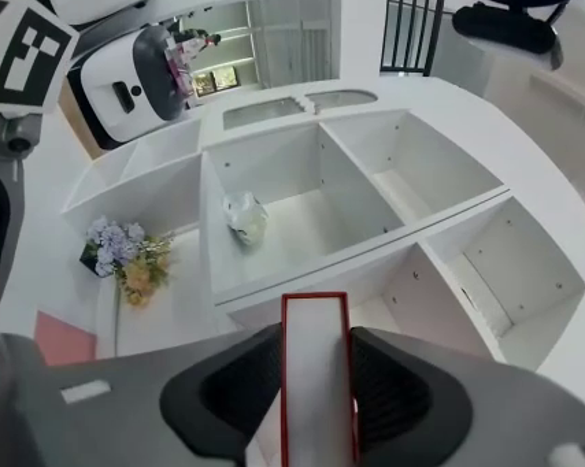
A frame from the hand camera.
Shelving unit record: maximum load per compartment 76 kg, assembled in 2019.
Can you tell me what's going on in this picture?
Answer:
A gripper holds a white, red-edged box-like object in front of a white shelving unit that has artificial-looking flowers and a small crumpled pale item in its compartments.
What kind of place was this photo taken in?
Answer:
It looks like an indoor room with a white shelving unit divided into open compartments.
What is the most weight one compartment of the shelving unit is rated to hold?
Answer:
76 kg
which of the spot at pixel (292,70) and the point at (245,218) does the camera see from farther away
Answer:
The spot at pixel (292,70)
Would you say the spot at pixel (210,91) is behind the spot at pixel (500,286), depth-wise, from the camera's view? Reply YES or NO.
Answer:
YES
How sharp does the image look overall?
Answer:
Somewhat soft, with blurry gripper parts up close
Depth estimate for the spot at pixel (180,300), please. Roughly is fine.
Answer:
533 millimeters
Is the spot at pixel (374,125) farther from the camera than the spot at pixel (482,186)? Reply YES or NO.
Answer:
YES
